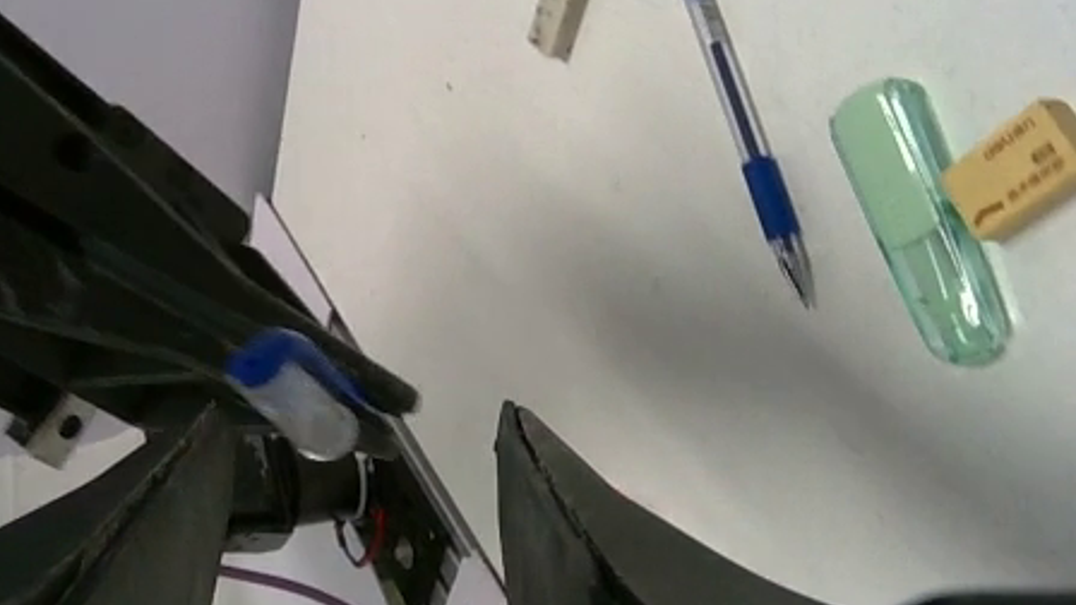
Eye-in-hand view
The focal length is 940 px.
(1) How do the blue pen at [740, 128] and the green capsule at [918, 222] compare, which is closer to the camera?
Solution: The green capsule.
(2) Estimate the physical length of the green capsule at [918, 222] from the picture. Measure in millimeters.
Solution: 87 millimeters.
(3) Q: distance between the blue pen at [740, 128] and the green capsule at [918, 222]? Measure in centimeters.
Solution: 8.2 centimeters.
